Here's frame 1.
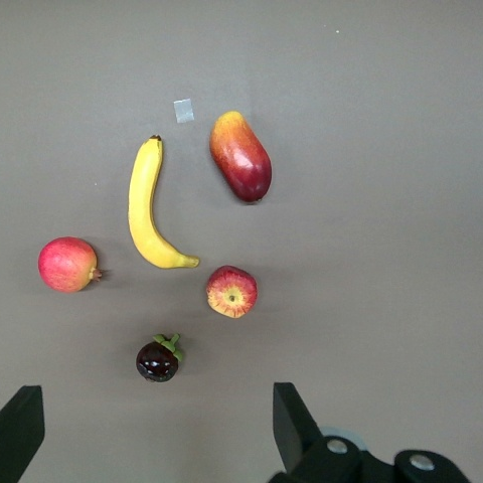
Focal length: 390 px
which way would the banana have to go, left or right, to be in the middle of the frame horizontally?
Right
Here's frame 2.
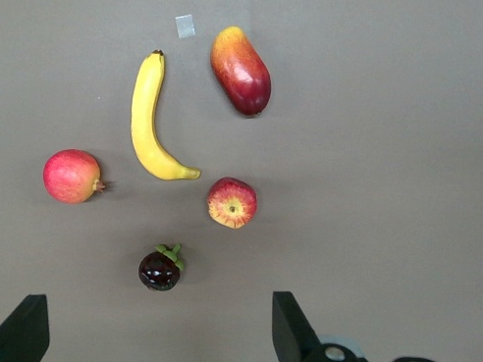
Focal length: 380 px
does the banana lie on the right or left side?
Left
